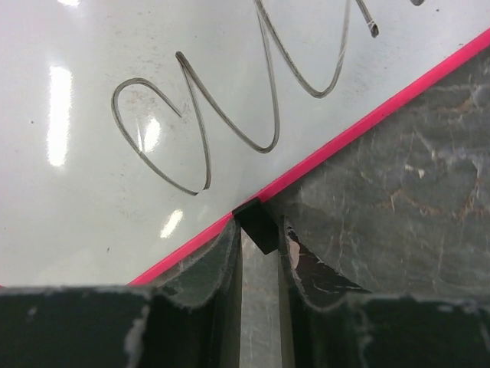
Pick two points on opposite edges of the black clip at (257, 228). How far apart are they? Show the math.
Real size ≈ 1.4 cm
Endpoints: (248, 235), (272, 218)
Apparent size = √((272 − 248)² + (235 − 218)²) = 29 px
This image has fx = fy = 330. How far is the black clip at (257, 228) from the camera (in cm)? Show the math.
Distance = focal length × real size ÷ apparent size = 330 × 1.4 ÷ 29 = 15.9 cm
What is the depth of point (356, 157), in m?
0.16
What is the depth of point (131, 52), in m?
0.14
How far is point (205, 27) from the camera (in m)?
0.14
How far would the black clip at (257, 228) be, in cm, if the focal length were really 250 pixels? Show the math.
Distance = focal length × real size ÷ apparent size = 250 × 1.4 ÷ 29 = 12.1 cm
